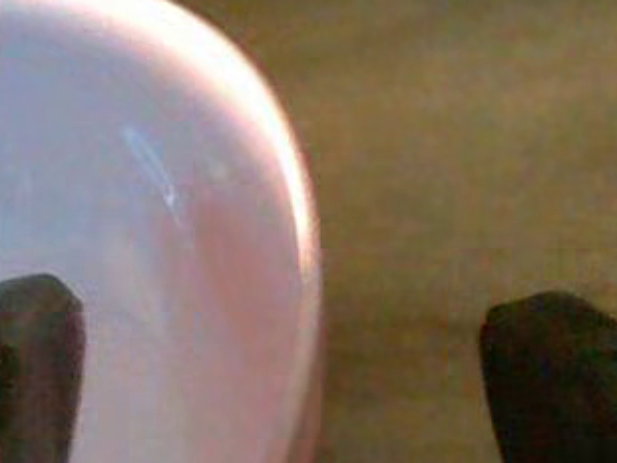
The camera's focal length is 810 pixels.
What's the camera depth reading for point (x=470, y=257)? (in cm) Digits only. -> 16
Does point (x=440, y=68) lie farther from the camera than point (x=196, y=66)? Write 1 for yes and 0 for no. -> 1
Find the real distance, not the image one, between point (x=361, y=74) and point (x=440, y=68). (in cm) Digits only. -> 2
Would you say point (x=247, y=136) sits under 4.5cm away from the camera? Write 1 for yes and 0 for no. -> 0
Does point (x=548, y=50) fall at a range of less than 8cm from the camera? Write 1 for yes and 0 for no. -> 0
